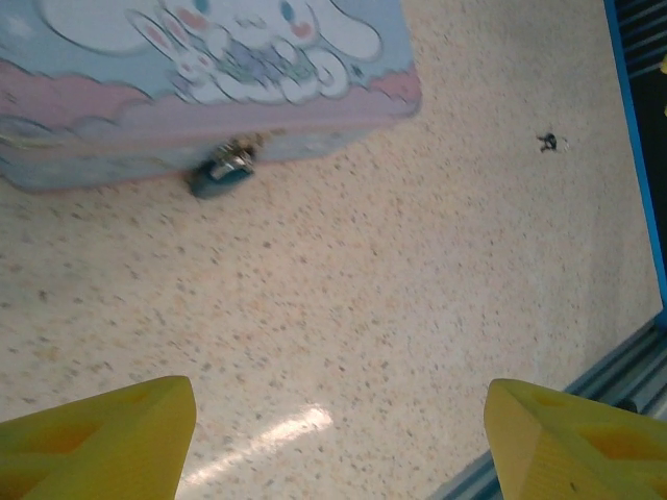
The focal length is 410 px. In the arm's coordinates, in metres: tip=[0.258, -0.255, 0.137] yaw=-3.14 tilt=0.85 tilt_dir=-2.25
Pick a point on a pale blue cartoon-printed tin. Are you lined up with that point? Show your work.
Pale blue cartoon-printed tin: at (121, 89)
Where the gripper would land if lowered vertically: (186, 351)
Error right in the image ~ -0.045 m
Error up in the image ~ 0.086 m
Image right, in the arm's axes = (cos(yaw), sin(yaw)) = (cos(-3.14), sin(-3.14)) = (-1.000, -0.002)
Image up, in the arm's axes = (-sin(yaw), cos(yaw)) = (0.002, -1.000)
Move = error right * image right + error up * image up = -0.045 * (-1.000, -0.002) + 0.086 * (0.002, -1.000) = (0.045, -0.086) m
Goal = tip + move = (0.258, -0.255) + (0.045, -0.086) = (0.303, -0.341) m
Length of the move = sqrt(0.045**2 + (-0.086)**2) = 0.097 m
Lined up (within 0.02 m)? 0.097 >= 0.02, so no
